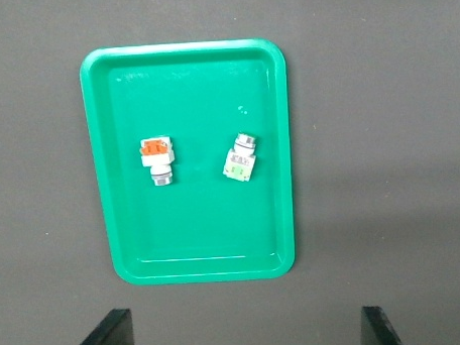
Width across the green tray, please. Tell me briefly.
Answer:
Best guess: 26.2 centimetres.
Estimate how far from the lens the green tray is. Tell me briefly.
Answer:
Estimated at 58.0 centimetres.
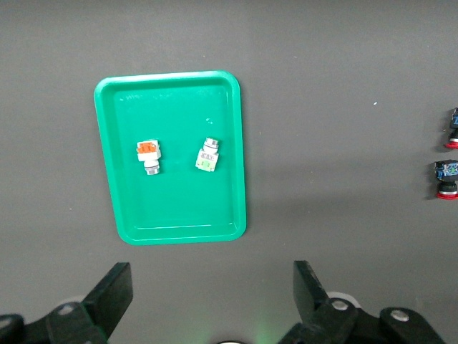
Estimate how far from the lens the green tray is. Tell me briefly.
Answer:
Estimated at 58.0 centimetres.
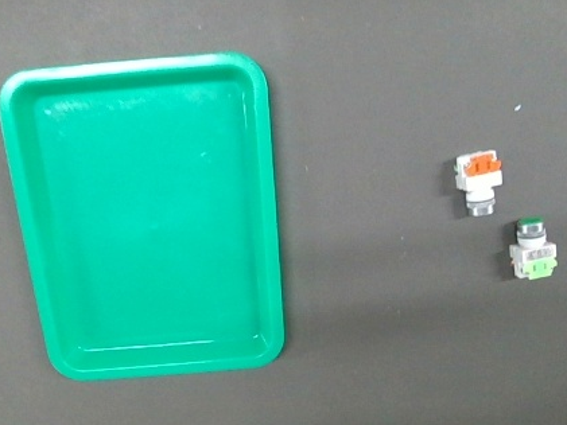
Estimate how far from the lens the green tray is. Tell me briefly.
Answer:
Estimated at 54.8 centimetres.
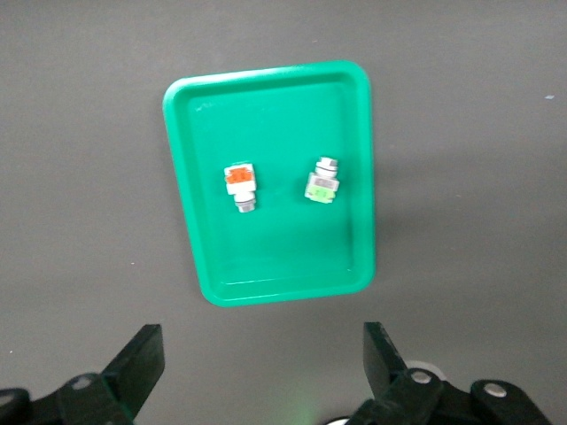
Estimate how far from the lens the green tray is. Tell me briefly.
Answer:
Estimated at 46.9 centimetres.
